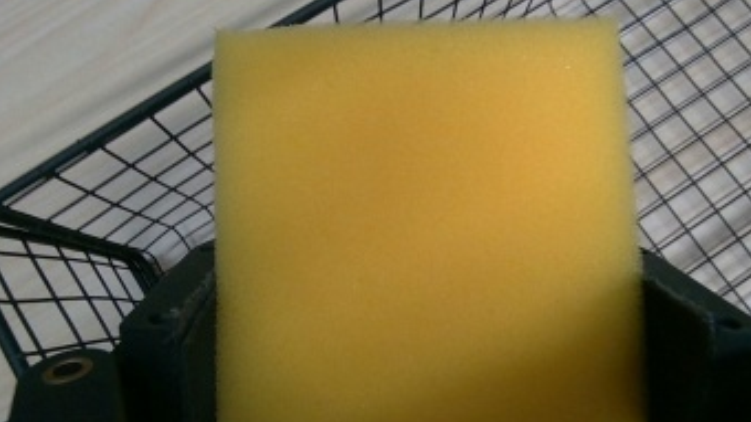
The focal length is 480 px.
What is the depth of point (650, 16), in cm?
19.1
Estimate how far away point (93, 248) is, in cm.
14.7
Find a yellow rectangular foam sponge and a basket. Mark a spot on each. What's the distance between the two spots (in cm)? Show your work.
Yellow rectangular foam sponge: pixel (429, 272), depth ~ 7.5 cm
Basket: pixel (730, 29), depth ~ 18.9 cm
Gap across the image ~ 15.9 cm
Depth gap = 18.9 - 7.5 = 11.4 cm
Distance = sqrt(gap across the image**2 + depth gap**2) = sqrt(15.9**2 + 11.4**2) = 19.6 cm
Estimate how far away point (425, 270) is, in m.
0.07
